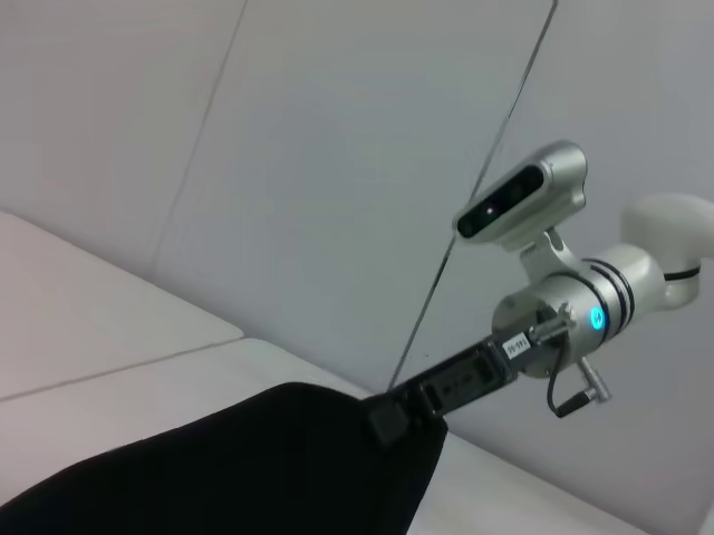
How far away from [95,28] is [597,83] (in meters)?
0.673

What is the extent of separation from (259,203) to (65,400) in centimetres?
43.5

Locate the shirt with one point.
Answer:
(247, 469)

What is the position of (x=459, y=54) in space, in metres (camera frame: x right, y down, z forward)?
(0.133, -0.265, 0.832)

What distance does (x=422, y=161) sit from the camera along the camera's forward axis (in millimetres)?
853

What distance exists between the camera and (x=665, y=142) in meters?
0.776

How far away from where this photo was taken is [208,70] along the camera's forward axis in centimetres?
92.2

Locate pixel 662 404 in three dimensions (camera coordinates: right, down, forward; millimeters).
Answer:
(357, 152, 784)

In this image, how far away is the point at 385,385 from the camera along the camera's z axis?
0.879 metres

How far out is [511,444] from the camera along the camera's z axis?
2.730ft

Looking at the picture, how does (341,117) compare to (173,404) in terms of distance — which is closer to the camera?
(173,404)

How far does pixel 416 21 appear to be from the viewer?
2.766ft

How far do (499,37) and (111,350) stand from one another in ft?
1.856

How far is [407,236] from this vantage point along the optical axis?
2.834 feet

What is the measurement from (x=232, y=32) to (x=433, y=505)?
0.647 m

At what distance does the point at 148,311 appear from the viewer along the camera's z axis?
0.826 metres

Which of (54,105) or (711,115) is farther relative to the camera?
(54,105)
